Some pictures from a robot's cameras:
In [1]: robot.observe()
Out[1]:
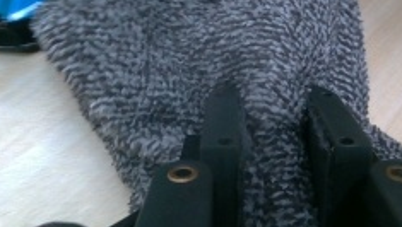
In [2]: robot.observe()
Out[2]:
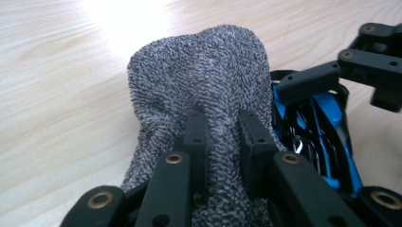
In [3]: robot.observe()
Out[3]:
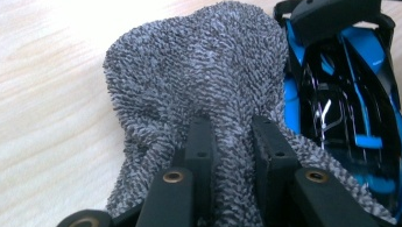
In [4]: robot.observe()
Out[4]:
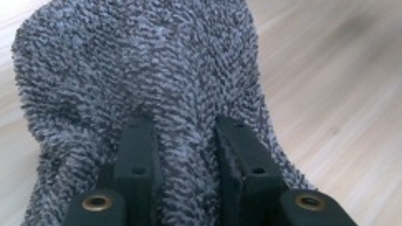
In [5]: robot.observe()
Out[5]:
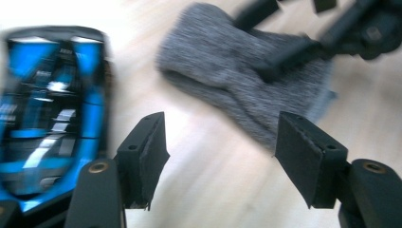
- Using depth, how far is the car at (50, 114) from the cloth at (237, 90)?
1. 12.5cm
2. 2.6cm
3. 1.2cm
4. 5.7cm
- 1
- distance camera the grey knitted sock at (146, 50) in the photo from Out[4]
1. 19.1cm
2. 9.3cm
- 2
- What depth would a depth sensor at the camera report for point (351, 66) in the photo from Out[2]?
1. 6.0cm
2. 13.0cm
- 2
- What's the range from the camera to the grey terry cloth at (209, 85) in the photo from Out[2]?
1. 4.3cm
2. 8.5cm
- 2
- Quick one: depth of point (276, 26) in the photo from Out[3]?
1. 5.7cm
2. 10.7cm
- 2
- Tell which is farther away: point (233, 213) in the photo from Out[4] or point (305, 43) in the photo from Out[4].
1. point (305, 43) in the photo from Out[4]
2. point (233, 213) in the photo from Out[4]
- 1
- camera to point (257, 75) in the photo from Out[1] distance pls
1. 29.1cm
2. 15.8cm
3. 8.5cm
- 3
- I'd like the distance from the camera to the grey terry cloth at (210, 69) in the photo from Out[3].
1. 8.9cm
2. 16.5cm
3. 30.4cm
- 1
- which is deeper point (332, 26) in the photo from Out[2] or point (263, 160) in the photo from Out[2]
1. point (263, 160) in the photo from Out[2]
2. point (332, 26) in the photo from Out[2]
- 2
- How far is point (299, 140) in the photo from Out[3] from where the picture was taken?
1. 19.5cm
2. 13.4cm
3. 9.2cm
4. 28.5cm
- 3
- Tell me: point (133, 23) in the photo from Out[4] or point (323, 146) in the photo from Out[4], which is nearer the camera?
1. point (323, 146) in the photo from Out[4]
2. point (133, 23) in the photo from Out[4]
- 2
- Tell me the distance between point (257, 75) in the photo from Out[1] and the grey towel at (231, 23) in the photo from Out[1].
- 1.6cm
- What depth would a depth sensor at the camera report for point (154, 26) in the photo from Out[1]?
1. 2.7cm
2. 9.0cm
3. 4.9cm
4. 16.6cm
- 2
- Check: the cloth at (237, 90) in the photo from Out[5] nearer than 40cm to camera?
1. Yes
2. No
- 1
